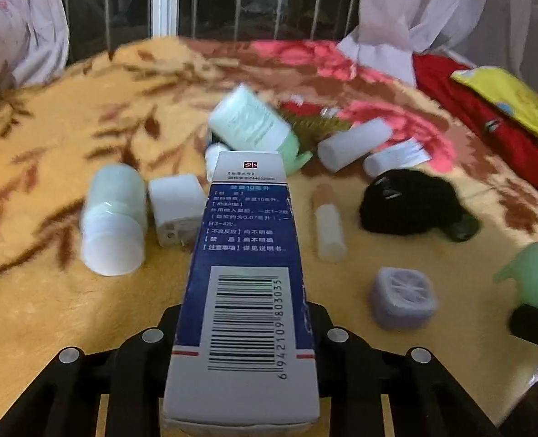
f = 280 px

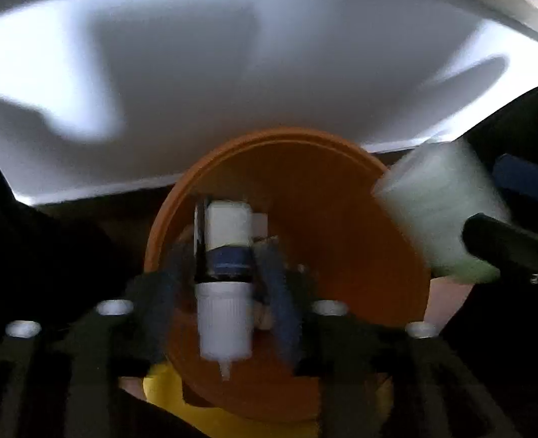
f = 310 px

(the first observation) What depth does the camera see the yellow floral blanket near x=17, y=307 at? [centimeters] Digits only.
10.1
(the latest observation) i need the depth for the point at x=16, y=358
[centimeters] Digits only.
4.9
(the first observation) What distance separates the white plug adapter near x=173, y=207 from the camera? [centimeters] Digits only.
17.2
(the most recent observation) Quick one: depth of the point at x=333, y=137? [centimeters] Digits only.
24.3
